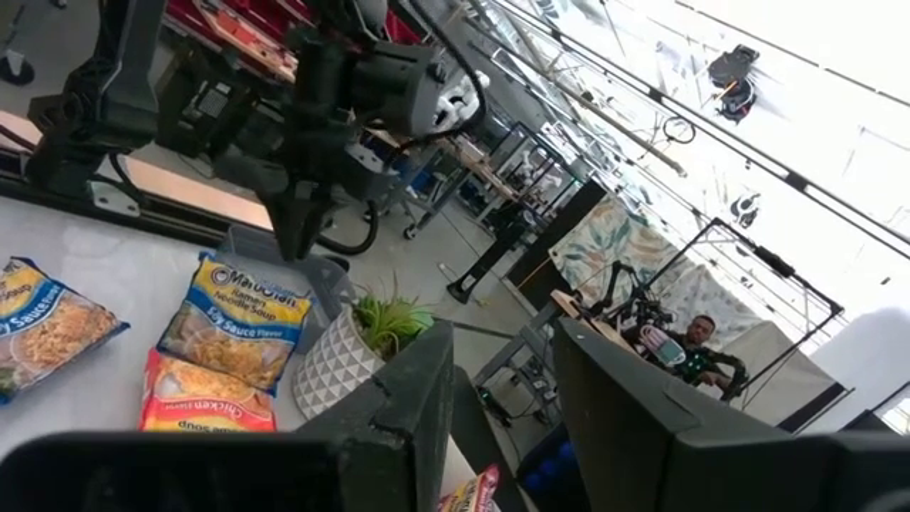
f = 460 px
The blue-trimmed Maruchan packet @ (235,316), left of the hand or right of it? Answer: That's left.
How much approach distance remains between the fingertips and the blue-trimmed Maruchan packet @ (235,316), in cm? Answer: Around 32.7 centimeters to go.
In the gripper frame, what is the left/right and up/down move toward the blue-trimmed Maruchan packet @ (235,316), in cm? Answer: It's 24.1 centimeters to the left and 16.8 centimeters down in the gripper's frame.
